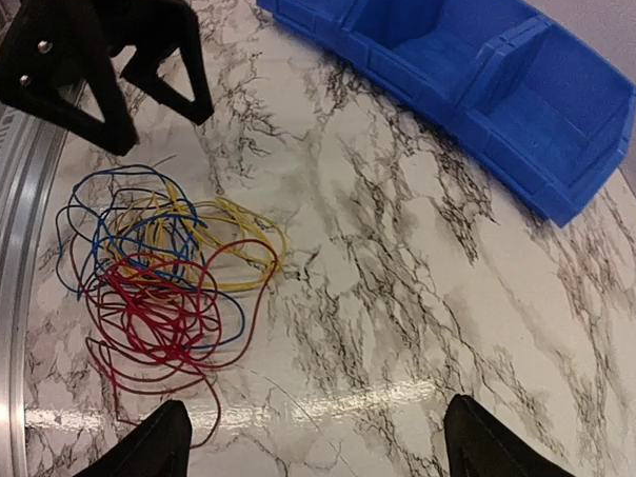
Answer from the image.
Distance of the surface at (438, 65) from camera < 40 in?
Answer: yes
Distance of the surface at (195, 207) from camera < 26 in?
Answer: yes
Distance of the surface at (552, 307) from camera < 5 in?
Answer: no
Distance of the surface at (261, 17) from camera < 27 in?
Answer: yes
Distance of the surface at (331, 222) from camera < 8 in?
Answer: no
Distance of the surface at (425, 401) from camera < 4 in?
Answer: no
